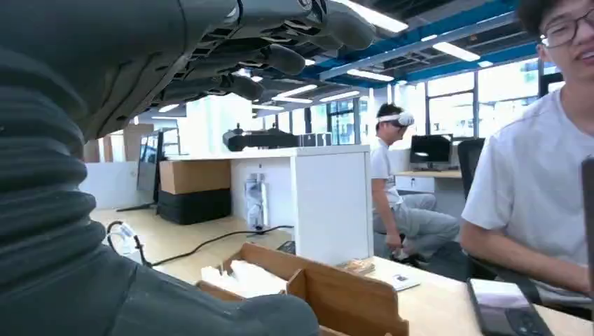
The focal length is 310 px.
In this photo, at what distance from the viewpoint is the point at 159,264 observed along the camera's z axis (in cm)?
70.3
